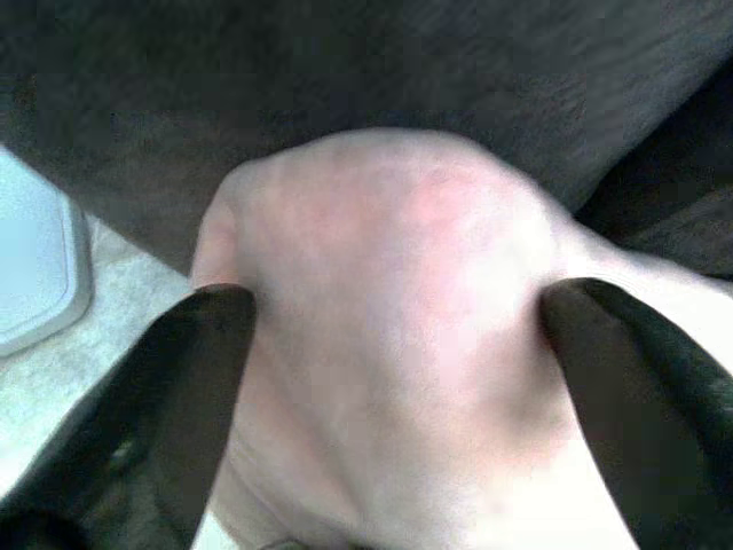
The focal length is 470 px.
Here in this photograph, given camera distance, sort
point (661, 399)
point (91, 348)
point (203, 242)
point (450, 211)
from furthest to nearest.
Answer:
point (91, 348) → point (203, 242) → point (450, 211) → point (661, 399)

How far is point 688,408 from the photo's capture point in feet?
0.20

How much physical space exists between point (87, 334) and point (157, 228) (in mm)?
276

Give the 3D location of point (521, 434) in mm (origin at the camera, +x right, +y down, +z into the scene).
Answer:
(31, 34, 95)

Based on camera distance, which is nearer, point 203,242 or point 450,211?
point 450,211

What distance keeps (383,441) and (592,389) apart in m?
0.04

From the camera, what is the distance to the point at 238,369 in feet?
0.30

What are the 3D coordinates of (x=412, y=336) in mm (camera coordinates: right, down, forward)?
(8, 13, 88)

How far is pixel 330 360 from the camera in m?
0.10

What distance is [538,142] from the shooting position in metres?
0.12

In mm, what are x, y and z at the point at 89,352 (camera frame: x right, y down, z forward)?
(-234, 71, 386)

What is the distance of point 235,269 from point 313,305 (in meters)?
0.02

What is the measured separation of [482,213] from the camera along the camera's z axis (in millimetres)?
93

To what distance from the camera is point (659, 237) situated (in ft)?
0.56

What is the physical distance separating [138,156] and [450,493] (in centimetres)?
11.7

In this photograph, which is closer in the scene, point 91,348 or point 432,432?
point 432,432

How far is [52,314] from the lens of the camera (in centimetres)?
37.5

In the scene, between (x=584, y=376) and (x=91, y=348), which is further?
(x=91, y=348)

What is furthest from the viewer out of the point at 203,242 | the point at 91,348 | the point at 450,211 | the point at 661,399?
the point at 91,348

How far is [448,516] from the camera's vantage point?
0.10 m

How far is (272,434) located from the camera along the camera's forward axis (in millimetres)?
116

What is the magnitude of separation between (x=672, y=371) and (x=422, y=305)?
0.04 meters
